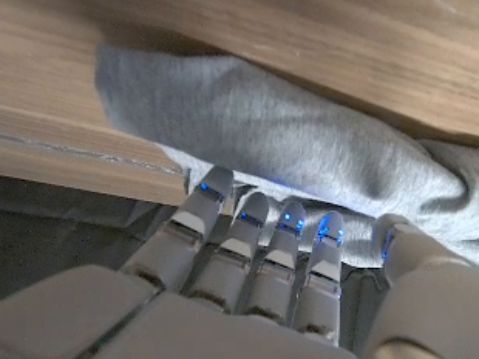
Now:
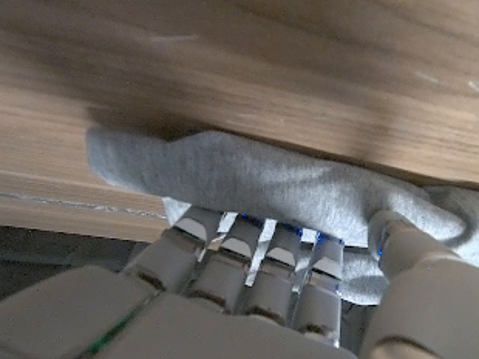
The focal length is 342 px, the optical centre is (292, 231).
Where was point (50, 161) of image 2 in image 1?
[59, 97]
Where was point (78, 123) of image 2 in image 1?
[92, 50]
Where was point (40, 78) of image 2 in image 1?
out of view
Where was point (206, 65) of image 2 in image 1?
out of view
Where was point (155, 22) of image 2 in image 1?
out of view
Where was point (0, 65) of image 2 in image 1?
out of view
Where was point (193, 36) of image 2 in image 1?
out of view
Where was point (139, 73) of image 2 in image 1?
out of view
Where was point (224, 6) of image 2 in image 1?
out of view
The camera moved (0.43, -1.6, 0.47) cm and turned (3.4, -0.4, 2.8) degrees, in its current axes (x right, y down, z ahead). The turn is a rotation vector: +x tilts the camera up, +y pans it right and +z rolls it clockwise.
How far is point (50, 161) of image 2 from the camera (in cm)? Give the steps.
In image 1: (59, 97)
Lens distortion: small, but non-square pixels can throw off triangulation
Depth ~ 20.5 cm
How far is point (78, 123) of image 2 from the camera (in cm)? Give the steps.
In image 1: (92, 50)
Lens distortion: small, but non-square pixels can throw off triangulation
Depth ~ 15.2 cm
